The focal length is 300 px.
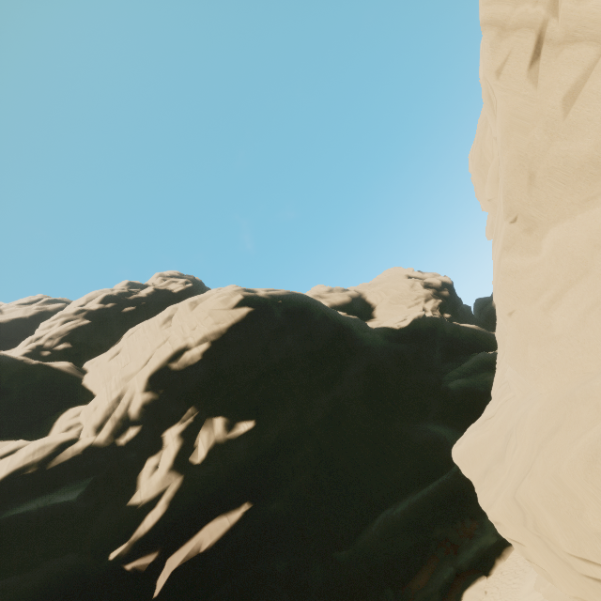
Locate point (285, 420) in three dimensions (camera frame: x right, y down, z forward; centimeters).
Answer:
(-153, 1182, 2966)

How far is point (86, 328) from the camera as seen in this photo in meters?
45.9

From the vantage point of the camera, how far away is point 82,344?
44.6 meters

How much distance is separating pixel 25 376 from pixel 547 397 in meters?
49.7

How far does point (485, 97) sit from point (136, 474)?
34.5m

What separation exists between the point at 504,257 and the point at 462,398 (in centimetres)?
3373

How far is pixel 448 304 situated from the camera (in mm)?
70375

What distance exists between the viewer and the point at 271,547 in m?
23.5

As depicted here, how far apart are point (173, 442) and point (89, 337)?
96.5ft

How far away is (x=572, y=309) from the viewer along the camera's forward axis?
7.70m

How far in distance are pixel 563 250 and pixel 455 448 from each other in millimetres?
12150

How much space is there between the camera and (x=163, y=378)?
2936 cm

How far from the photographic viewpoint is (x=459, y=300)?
75250 millimetres

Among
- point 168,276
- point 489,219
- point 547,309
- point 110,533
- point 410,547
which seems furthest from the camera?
point 168,276

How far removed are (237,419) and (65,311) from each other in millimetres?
39659

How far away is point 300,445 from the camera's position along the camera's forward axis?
2791cm

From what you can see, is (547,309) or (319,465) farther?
(319,465)

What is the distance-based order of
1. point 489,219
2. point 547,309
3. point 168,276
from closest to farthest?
point 547,309, point 489,219, point 168,276

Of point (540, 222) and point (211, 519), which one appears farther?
point (211, 519)

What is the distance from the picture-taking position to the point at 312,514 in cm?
2498

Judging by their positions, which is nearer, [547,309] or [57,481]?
[547,309]

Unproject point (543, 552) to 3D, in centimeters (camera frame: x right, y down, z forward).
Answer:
(694, 720, 859)

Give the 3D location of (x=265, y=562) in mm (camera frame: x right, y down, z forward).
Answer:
(-2723, 20294, 23234)
